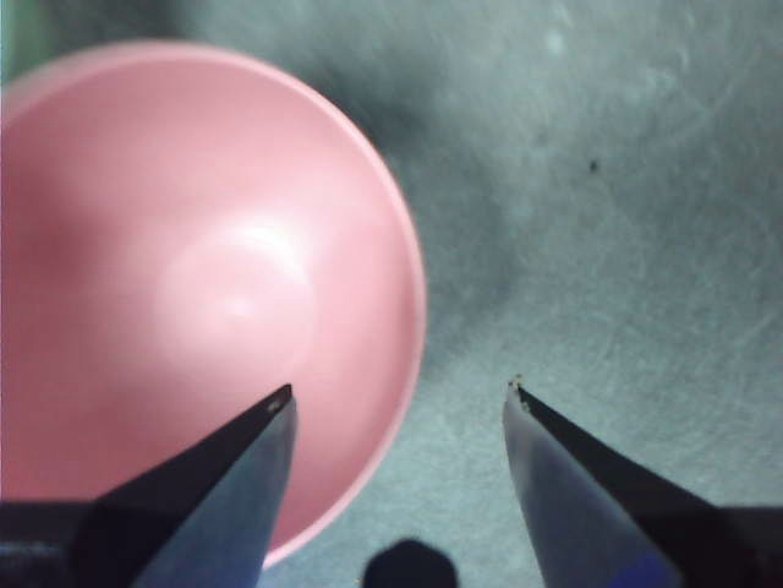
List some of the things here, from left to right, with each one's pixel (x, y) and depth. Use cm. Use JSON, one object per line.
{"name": "green object", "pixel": [25, 42], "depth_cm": 19.7}
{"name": "pink bowl", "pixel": [191, 233], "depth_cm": 22.4}

